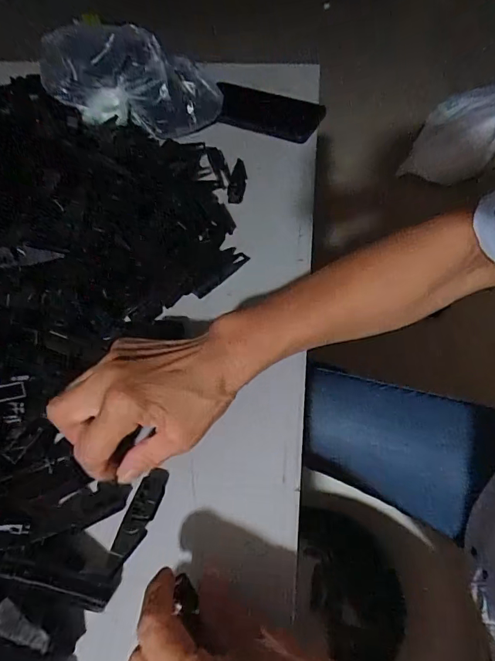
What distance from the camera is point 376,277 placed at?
1.008ft

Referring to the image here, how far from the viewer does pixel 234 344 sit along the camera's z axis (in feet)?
0.95

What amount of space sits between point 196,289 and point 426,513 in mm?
309

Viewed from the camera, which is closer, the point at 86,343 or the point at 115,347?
the point at 115,347

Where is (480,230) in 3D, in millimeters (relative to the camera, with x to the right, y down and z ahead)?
(161, -69, 302)

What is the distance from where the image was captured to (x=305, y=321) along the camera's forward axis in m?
0.30

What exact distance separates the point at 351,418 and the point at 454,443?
9.5cm

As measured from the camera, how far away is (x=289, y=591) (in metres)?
0.27

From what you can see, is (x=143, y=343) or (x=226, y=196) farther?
(x=226, y=196)

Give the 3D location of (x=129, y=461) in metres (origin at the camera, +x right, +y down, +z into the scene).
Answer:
(-0.077, 0.086, 0.285)

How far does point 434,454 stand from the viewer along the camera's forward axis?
40.8 cm

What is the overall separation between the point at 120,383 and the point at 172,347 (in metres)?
0.05

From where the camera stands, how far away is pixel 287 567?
0.28 meters

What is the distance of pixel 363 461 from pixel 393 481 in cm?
3.4

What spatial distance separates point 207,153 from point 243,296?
0.699 feet

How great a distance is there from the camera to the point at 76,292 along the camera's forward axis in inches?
14.46

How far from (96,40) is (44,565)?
1.610 ft

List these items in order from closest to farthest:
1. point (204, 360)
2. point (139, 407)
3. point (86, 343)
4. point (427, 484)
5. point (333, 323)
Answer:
point (139, 407) → point (204, 360) → point (333, 323) → point (86, 343) → point (427, 484)

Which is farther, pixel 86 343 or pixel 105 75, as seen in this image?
pixel 105 75

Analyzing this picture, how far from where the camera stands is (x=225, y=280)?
1.373ft

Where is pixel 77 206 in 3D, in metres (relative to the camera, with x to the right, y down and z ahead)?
(-0.150, -0.109, 0.385)

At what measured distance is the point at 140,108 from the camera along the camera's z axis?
0.51 meters

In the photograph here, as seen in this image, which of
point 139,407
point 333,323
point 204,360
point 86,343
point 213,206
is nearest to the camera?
point 139,407
